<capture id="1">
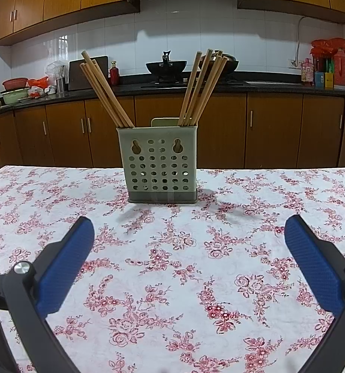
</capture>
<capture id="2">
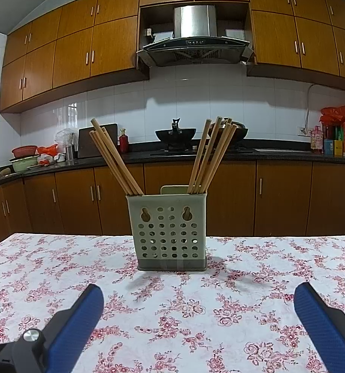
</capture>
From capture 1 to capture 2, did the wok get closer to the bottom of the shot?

Yes

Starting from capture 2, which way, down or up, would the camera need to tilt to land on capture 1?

Down

